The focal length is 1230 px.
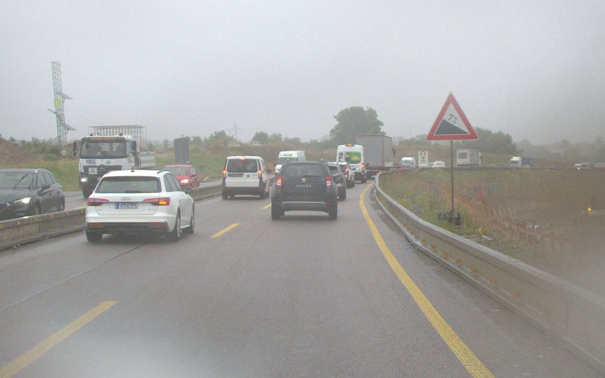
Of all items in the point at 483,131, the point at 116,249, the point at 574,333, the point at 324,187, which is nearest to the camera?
the point at 574,333

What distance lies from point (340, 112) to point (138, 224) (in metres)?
6.26

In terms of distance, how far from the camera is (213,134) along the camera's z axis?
22.9m

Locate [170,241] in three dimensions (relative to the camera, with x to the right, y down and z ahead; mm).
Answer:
(-2428, 955, 22767)

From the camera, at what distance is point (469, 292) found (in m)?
14.4

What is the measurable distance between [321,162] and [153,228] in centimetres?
559

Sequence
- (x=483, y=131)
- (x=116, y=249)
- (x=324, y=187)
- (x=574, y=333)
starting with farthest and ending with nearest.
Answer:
(x=324, y=187)
(x=483, y=131)
(x=116, y=249)
(x=574, y=333)

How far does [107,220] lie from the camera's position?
74.4 ft

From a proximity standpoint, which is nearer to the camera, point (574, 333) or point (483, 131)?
point (574, 333)

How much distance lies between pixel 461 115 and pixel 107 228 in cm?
853

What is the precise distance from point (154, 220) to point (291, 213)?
10.8m

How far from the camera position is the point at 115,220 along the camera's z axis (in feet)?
74.4

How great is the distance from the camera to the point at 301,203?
107 ft

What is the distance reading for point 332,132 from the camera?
1065 inches

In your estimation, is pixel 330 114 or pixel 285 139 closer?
pixel 330 114

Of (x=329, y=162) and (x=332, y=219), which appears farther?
(x=332, y=219)

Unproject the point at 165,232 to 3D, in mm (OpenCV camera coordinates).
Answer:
(-2537, 793, 22769)

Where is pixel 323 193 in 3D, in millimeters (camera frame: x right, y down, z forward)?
(540, 116, 32585)

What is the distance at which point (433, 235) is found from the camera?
22197 millimetres

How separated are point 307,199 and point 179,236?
10.3 m

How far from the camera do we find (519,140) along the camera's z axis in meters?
26.7

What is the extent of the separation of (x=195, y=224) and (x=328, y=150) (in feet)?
17.1

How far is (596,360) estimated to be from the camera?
30.4ft
